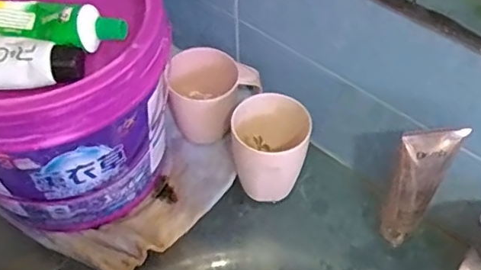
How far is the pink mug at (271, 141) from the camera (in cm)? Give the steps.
Opposite edges: (271, 92), (271, 203)
Actual size ≈ 11.3 cm
Size in the image = 203 - 92 = 111 px
Focal length ≈ 540 px
Depth = focal length × actual size / size in the image = 540 × 11.3 / 111 = 55.0 cm
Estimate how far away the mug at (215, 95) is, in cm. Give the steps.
Opposite edges: (210, 47), (210, 143)
Actual size ≈ 10.6 cm
Size in the image = 143 - 47 = 96 px
Depth = focal length × actual size / size in the image = 540 × 10.6 / 96 = 59.6 cm
